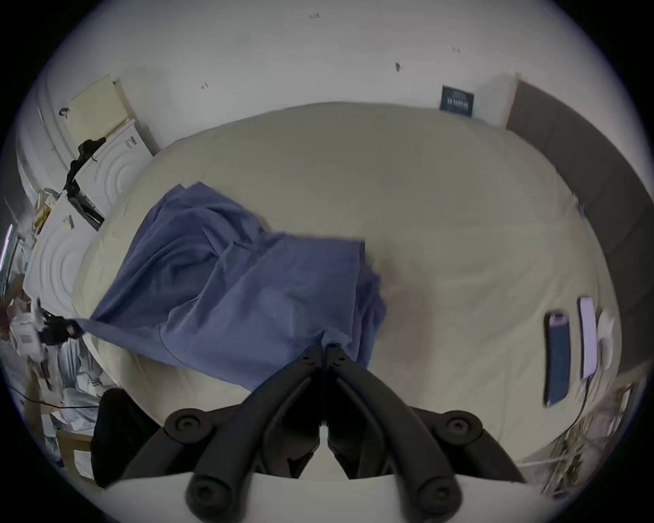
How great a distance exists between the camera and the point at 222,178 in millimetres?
400

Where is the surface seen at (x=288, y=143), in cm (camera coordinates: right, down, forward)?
(-10.3, -31.6, 45.0)

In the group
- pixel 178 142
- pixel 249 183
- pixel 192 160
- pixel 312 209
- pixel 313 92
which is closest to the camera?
pixel 312 209

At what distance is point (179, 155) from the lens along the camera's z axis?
0.628 metres

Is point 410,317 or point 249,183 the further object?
point 249,183

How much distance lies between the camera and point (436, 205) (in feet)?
0.913

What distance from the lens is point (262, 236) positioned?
266mm

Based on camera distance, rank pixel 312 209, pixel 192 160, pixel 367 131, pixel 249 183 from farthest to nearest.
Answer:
pixel 192 160 → pixel 367 131 → pixel 249 183 → pixel 312 209

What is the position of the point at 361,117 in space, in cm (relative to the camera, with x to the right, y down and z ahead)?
(11.6, -49.2, 53.2)

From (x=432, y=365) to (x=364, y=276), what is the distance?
0.424 ft

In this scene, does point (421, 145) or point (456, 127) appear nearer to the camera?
point (421, 145)

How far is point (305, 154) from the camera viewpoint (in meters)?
0.399

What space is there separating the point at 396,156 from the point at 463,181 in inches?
6.01

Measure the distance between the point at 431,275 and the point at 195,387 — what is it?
35.3cm

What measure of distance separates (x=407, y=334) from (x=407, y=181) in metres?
0.263

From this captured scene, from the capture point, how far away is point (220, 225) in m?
0.270

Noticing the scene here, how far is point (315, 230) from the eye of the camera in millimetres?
280

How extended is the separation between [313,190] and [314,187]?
0.010m

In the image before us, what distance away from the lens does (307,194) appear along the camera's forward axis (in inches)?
12.69

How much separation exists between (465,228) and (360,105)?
2.418 feet

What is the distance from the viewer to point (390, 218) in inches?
10.83

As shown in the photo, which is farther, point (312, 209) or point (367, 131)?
point (367, 131)

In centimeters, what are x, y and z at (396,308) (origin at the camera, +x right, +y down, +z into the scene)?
(8.0, 5.4, 21.1)
